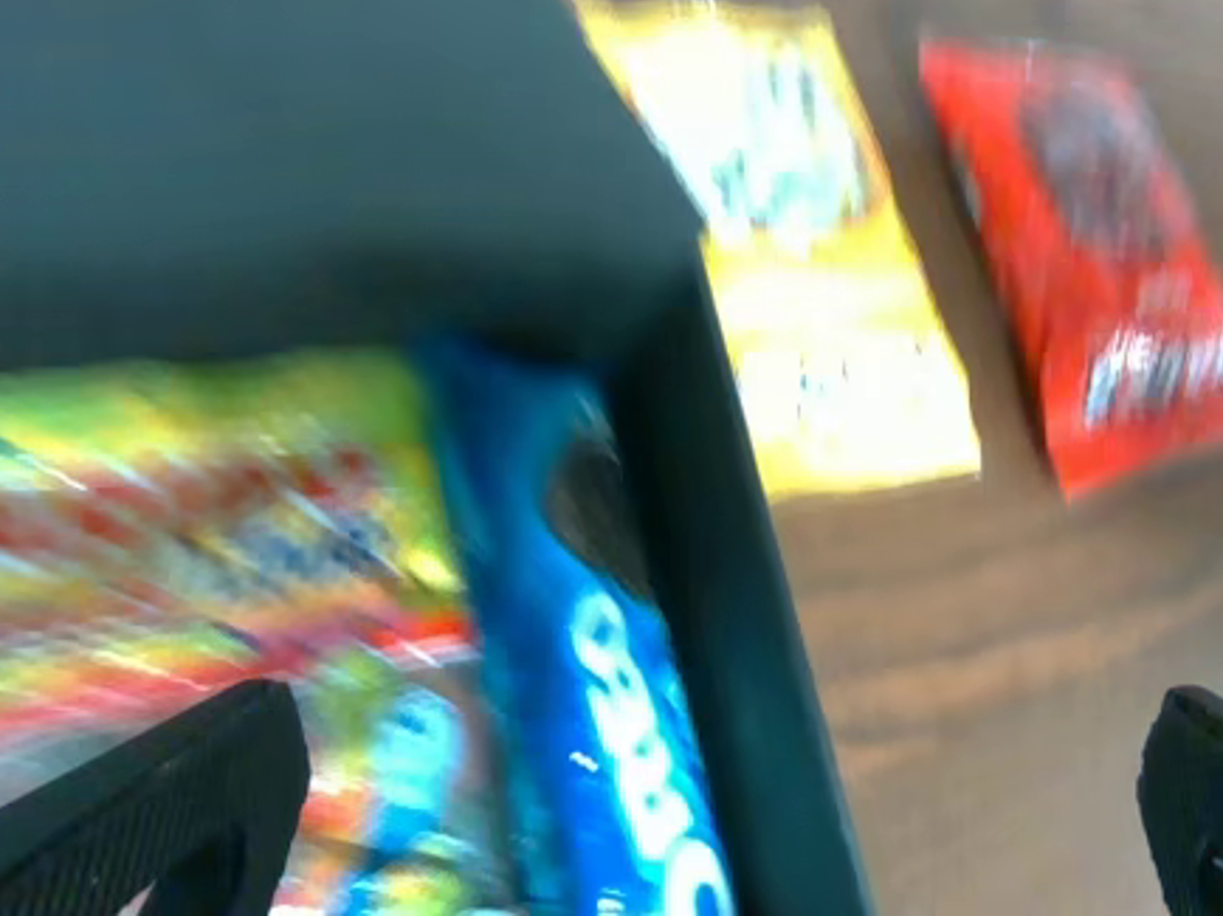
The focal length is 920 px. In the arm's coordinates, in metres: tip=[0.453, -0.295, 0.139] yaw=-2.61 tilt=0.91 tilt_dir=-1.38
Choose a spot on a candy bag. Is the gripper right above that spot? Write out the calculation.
Candy bag: pixel (1156, 390)
Spot straight below the gripper: (479, 752)
Error right in the image ≈ 0.227 m
Error up in the image ≈ 0.128 m
Image right, in the arm's axes = (cos(yaw), sin(yaw)) = (cos(-2.61), sin(-2.61)) = (-0.862, -0.507)
Image up, in the arm's axes = (-sin(yaw), cos(yaw)) = (0.507, -0.862)
Move = error right × image right + error up × image up = 0.227 × (-0.862, -0.507) + 0.128 × (0.507, -0.862) = (-0.131, -0.225) m
Target = tip + move = (0.453, -0.295) + (-0.131, -0.225) = (0.322, -0.520) m
Length of the move = √((-0.131)² + (-0.225)²) = 0.260 m
Lined up (within 0.02 m)? 0.260 ≥ 0.02, so no
